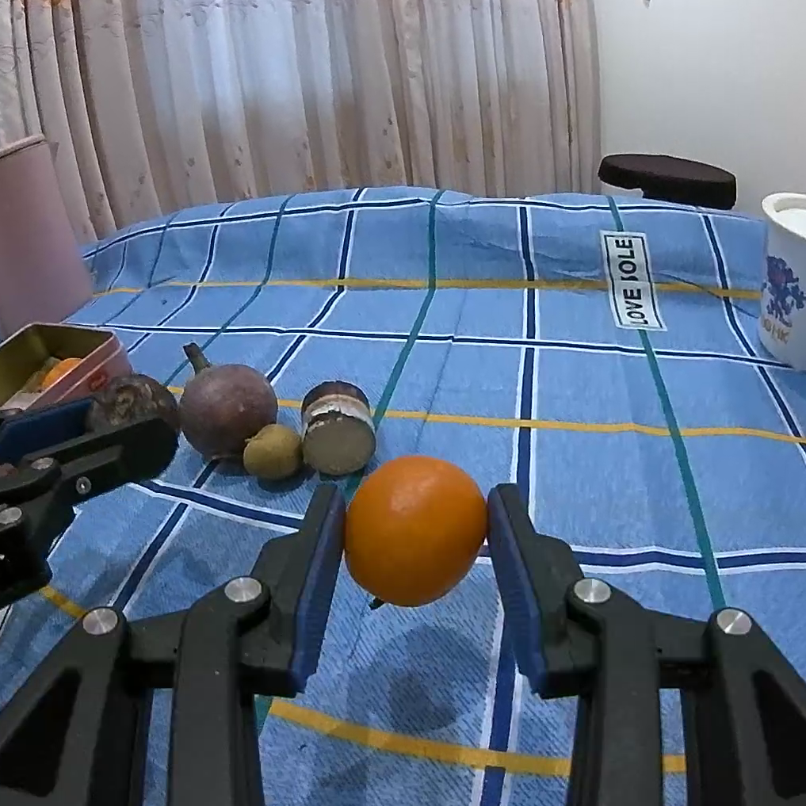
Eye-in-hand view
1. Between the white mug located at (796, 328) and the orange located at (417, 517), which is at greater depth?
white mug
2. Would a ruler show the orange located at (417, 517) as wider than 3 inches? Reply YES or NO.
NO
